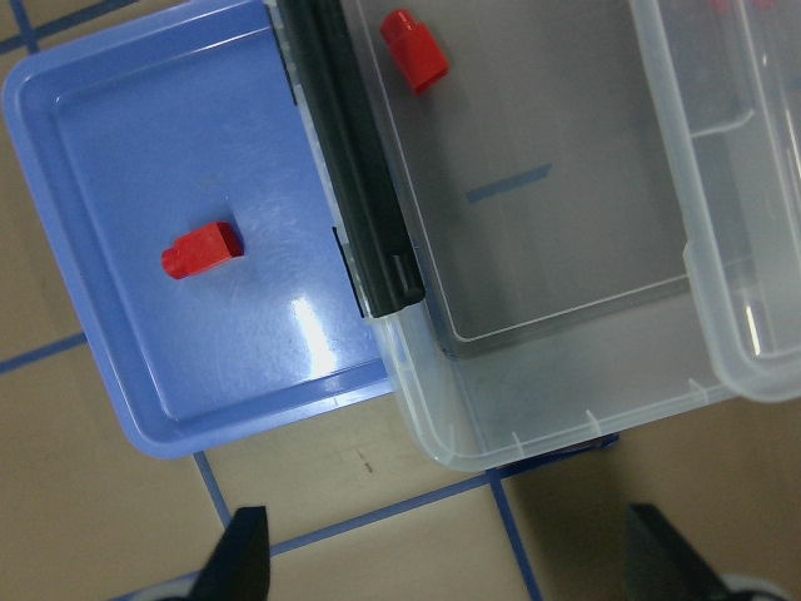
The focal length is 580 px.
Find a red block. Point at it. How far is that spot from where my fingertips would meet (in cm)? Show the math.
Where the fingertips would meet: pixel (448, 510), depth ≈ 16.0 cm
Red block: pixel (213, 244), depth ≈ 45.9 cm
Forward = object depth - fingertip depth = 45.9 - 16.0 = 29.9 cm
Right of the fingertips ≈ -16.4 cm
Down from the fingertips ≈ -10.2 cm
Straight-line distance = sqrt(forward^2 + right^2 + down^2) = sqrt(29.9^2 + (-16.4)^2 + (-10.2)^2) = 35.6 cm
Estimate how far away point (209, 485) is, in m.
0.515
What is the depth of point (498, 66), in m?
0.457
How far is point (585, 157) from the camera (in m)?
0.468
